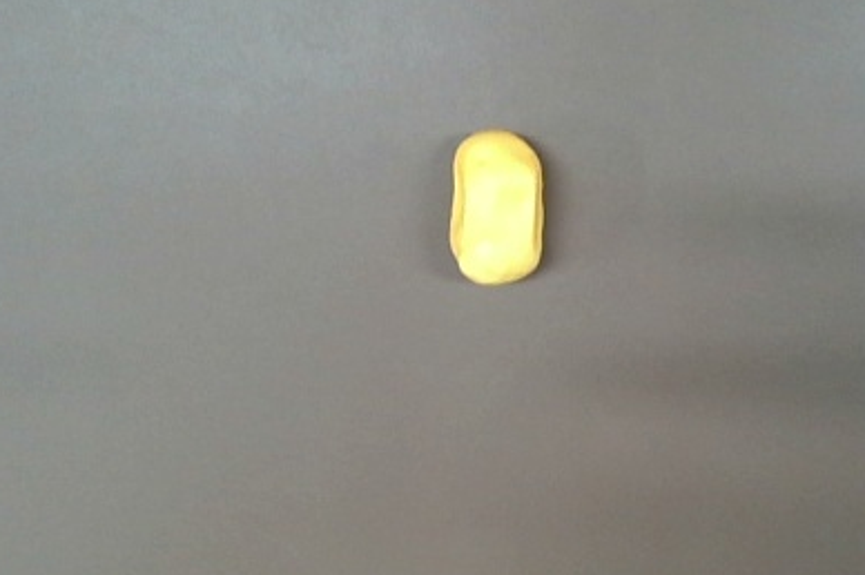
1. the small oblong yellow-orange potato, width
5.3 centimetres.
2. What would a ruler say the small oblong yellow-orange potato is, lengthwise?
8.9 centimetres.
